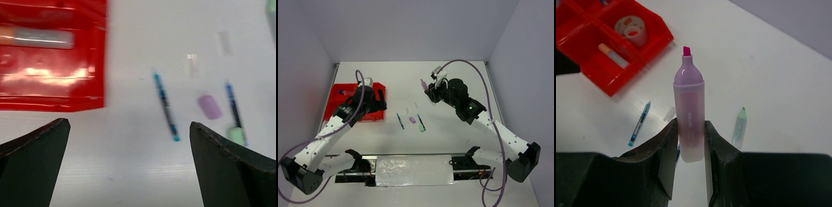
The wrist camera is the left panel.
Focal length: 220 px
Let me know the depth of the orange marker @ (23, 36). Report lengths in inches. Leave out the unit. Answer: 11.2
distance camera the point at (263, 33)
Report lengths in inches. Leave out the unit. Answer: 15.2
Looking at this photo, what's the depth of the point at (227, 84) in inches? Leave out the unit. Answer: 14.8
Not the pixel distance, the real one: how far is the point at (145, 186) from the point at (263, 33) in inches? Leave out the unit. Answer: 12.9
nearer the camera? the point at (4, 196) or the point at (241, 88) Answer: point at (4, 196)
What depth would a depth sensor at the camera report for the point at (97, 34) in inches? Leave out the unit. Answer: 11.1
